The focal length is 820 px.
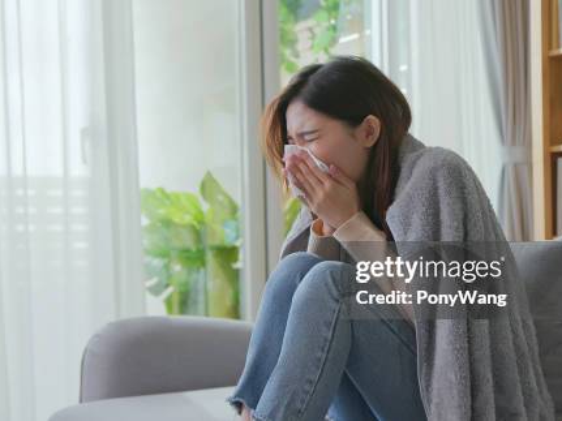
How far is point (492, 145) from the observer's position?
333cm

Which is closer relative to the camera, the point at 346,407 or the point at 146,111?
the point at 346,407

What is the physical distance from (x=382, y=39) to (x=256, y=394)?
203 centimetres

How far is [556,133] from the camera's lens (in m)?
2.80

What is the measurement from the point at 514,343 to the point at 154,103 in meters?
1.73

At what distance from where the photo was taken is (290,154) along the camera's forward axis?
1612 mm

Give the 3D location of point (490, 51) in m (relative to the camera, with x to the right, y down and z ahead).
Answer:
(0.82, -0.62, 3.21)

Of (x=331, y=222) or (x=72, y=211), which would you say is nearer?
(x=331, y=222)

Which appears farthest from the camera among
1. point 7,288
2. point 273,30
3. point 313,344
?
point 273,30

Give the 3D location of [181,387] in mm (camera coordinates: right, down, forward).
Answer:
(-241, 431, 1979)

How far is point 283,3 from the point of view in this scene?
3.09 metres

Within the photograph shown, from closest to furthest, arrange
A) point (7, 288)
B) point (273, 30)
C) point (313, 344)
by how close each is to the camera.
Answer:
point (313, 344), point (7, 288), point (273, 30)

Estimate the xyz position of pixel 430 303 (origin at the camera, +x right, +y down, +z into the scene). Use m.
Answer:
(0.25, 0.15, 1.36)

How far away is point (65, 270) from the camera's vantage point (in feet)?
8.09

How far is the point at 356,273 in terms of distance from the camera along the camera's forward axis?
1421 mm

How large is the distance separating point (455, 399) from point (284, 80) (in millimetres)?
1975

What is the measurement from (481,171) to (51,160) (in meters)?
1.74

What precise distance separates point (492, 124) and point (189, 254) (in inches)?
53.8

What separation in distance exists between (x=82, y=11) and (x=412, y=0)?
1330 mm

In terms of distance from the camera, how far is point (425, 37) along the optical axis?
3.19 meters

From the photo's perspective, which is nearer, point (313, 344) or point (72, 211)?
point (313, 344)

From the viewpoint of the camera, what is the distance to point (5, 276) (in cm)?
238

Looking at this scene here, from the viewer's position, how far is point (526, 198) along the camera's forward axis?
3238 millimetres
